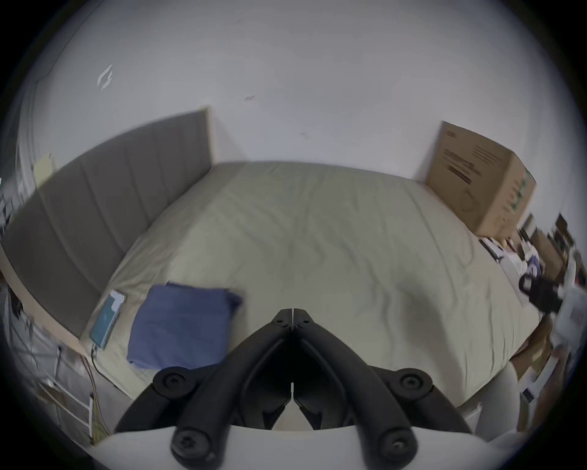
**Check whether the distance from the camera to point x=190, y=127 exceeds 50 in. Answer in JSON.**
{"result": false}

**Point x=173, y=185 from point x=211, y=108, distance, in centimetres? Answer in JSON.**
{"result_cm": 56.3}

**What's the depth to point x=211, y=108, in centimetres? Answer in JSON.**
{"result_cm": 78.2}

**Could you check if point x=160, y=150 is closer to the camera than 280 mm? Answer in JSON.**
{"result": false}

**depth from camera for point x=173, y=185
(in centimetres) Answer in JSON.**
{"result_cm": 62.7}

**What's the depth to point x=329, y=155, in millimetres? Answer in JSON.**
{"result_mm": 976}

